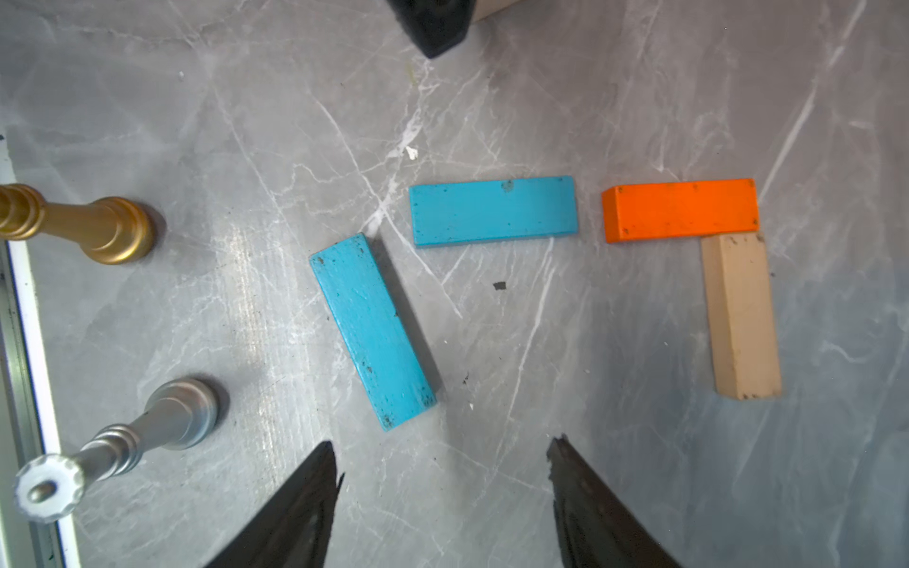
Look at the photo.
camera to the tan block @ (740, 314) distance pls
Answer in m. 0.181 m
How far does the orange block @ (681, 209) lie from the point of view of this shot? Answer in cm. 18.0 cm
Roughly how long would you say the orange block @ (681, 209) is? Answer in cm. 9.2 cm
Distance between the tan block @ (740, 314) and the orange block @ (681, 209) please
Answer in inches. 2.6 in
